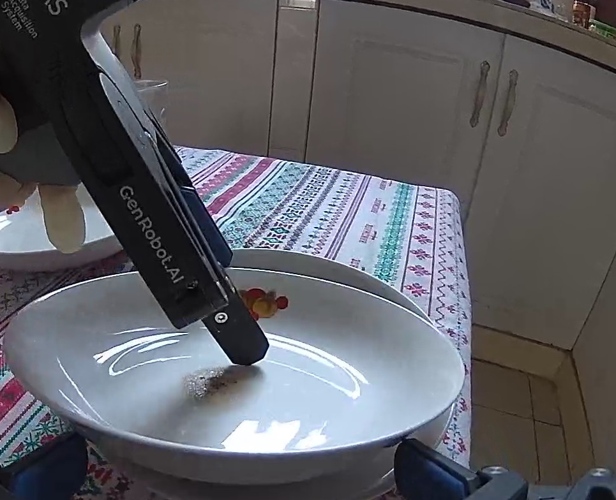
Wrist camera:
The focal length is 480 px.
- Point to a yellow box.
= not found
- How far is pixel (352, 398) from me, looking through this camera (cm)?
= 16
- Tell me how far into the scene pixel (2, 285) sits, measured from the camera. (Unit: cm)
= 29
